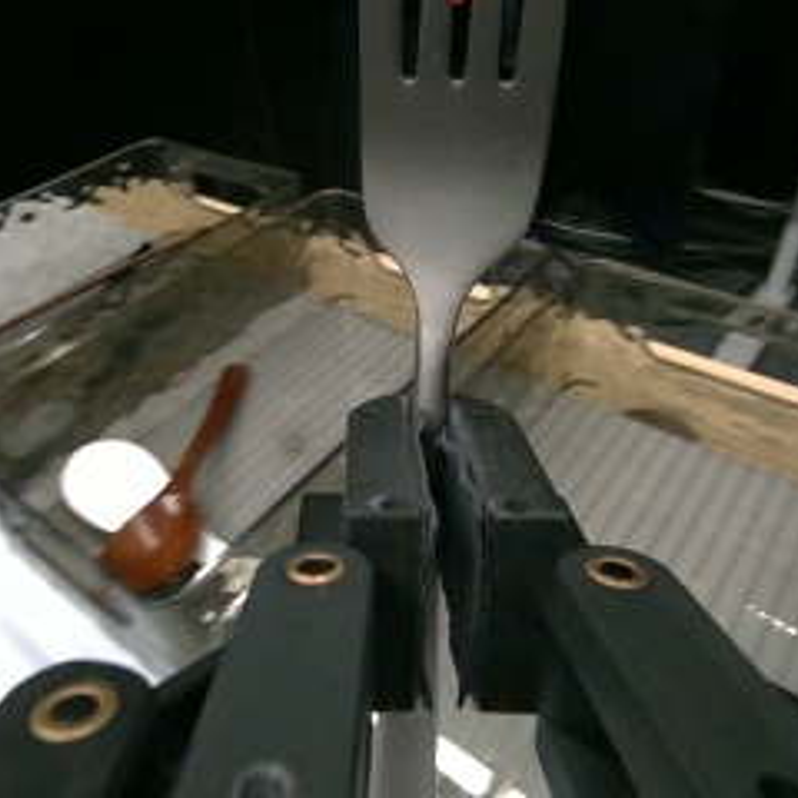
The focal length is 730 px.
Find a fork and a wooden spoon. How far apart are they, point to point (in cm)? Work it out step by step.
Fork: at (453, 124), depth ≈ 9.1 cm
Wooden spoon: at (147, 550), depth ≈ 30.0 cm
Offset in the image plane ≈ 13.8 cm
Depth offset = 30.0 - 9.1 = 20.9 cm
Total distance = √(offset in the image plane² + depth offset²) = √(13.8² + 20.9²) = 25.0 cm
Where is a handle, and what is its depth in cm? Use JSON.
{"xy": [237, 374], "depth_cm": 41.8}
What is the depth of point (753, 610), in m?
0.29
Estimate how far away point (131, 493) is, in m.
0.34
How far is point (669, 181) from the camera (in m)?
1.41
